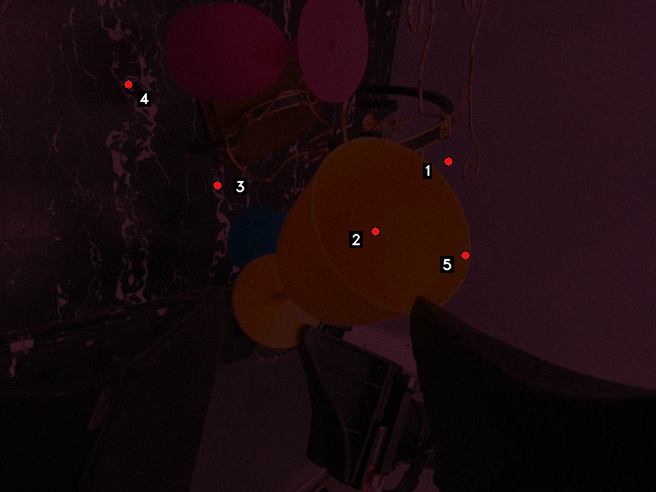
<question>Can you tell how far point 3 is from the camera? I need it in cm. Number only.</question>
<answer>56.1</answer>
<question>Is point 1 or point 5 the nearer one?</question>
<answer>point 5</answer>
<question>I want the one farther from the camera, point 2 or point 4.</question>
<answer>point 4</answer>
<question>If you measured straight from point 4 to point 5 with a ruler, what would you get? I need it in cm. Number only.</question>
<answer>41.8</answer>
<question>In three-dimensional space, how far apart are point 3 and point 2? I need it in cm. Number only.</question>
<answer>37.9</answer>
